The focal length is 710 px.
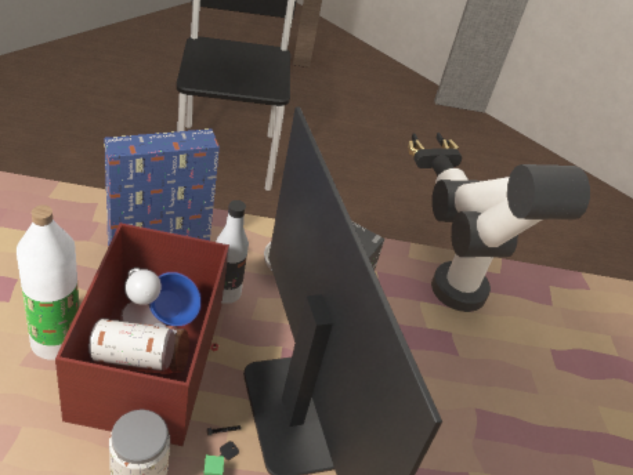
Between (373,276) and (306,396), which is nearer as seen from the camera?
(373,276)

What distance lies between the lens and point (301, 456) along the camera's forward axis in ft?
3.85

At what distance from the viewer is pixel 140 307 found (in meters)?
1.29

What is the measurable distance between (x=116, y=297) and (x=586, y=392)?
905 millimetres

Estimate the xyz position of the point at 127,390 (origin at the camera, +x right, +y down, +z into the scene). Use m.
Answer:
(-0.284, 0.228, 1.067)

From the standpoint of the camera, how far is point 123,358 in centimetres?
110.8

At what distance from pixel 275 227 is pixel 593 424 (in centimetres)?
67.9

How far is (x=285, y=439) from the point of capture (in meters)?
1.19

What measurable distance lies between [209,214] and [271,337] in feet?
0.90

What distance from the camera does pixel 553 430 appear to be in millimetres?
1310

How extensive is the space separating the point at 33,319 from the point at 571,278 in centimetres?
112.5

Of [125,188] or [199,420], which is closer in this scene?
[199,420]

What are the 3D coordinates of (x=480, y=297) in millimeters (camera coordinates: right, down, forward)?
(331, 121, 1465)

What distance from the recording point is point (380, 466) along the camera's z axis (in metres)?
0.91

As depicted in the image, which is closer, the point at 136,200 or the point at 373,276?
the point at 373,276

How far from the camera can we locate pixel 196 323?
1.33m

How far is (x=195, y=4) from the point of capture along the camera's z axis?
2.78 metres
